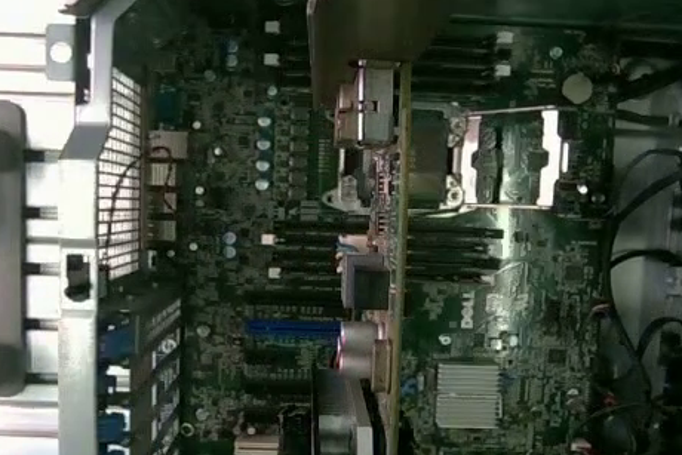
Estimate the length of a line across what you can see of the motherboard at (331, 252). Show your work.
Real size ≈ 29.7 cm
Endpoints: (153, 248), (596, 259)
Apparent size = √((596 − 153)² + (259 − 248)²) = 443 px
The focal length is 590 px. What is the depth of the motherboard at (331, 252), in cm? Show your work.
Depth = focal length × real size ÷ apparent size = 590 × 29.7 ÷ 443 = 39.6 cm
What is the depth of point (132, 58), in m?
0.307
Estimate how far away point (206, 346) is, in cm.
39.9
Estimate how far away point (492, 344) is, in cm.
39.7
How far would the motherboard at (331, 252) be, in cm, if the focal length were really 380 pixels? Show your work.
Depth = focal length × real size ÷ apparent size = 380 × 29.7 ÷ 443 = 25.5 cm
